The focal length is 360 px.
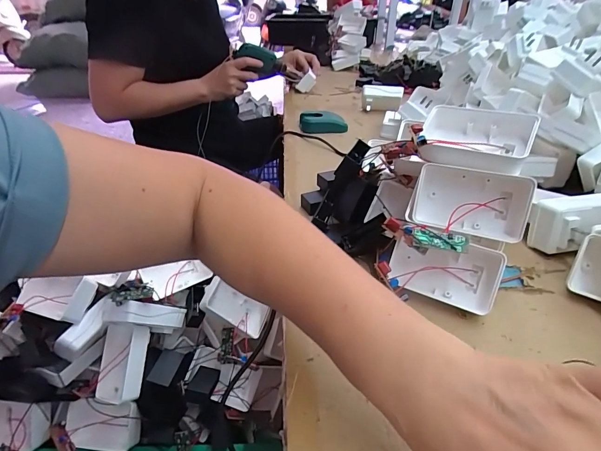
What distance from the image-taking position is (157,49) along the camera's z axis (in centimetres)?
83.4

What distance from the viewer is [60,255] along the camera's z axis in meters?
0.22

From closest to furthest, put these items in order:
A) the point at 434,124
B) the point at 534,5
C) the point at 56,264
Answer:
the point at 56,264, the point at 434,124, the point at 534,5

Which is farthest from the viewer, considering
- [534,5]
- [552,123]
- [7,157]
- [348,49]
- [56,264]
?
[348,49]

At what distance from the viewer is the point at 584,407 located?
0.526 ft

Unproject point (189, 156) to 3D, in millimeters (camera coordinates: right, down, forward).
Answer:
(-82, -51, 269)

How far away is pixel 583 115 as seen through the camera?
1.598 ft

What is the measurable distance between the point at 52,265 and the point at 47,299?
26.9 centimetres

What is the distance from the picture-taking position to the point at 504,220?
0.33 metres

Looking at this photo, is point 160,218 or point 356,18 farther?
point 356,18

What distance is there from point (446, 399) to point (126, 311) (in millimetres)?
366

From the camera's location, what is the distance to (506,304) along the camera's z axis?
1.097ft

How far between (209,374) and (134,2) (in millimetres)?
817

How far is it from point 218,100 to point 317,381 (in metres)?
0.75

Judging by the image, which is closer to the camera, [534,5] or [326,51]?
[534,5]

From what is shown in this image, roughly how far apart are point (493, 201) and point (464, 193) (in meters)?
0.03

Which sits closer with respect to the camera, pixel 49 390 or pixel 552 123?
pixel 49 390

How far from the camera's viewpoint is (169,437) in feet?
1.44

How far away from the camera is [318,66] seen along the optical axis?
99.3 centimetres

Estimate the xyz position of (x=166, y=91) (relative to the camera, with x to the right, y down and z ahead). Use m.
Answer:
(-0.311, -0.311, 0.842)

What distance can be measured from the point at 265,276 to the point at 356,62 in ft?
3.84

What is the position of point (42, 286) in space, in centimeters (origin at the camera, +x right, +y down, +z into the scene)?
(-31.7, 7.4, 44.5)

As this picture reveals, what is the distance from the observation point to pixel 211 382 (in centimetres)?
46.6
